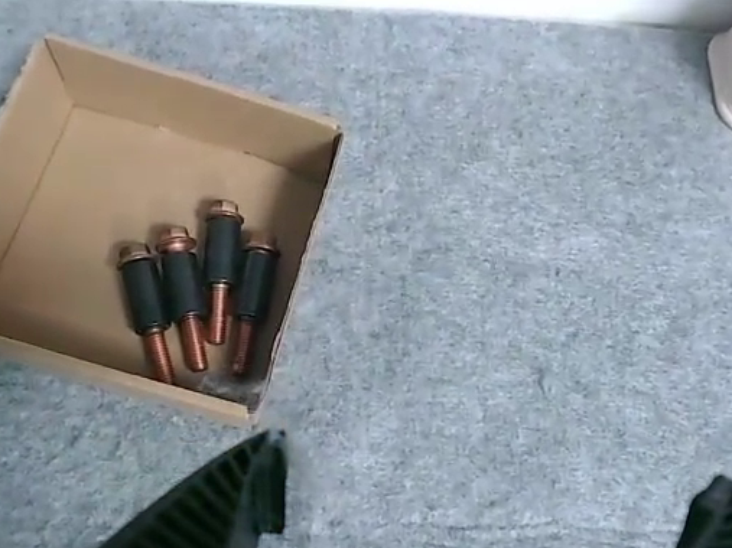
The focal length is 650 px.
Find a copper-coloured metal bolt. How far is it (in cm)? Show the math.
Position in the image: (137, 268)
Edge pixels: (132, 317), (166, 309)
Apparent span = √((166 − 132)² + (317 − 309)²) = 35 px
Actual span ≈ 1.7 cm
Distance from the camera = focal length × actual span ÷ apparent span = 650 × 1.7 ÷ 35 = 31.6 cm
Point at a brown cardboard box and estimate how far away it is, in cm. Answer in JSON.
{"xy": [109, 147], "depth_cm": 35.3}
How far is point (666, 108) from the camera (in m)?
0.396
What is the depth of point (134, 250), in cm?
32.4
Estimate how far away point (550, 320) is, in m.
0.352
